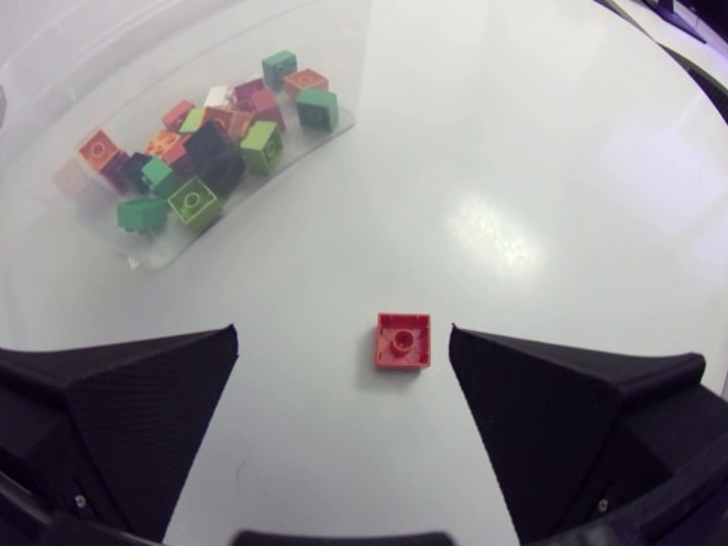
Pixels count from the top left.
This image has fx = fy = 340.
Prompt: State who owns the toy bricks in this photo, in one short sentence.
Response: I can't tell from the photo who owns the bricks.

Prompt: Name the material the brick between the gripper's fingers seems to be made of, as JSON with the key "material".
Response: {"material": "plastic"}

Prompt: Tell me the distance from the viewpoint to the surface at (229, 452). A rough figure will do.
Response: Approx. 0.19 metres.

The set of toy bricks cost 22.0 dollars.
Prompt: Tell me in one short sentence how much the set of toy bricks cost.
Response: The set of toy bricks cost 22.0 dollars.

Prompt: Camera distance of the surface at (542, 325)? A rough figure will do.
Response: Approx. 0.22 metres.

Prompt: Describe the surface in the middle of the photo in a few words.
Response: A smooth, white tabletop

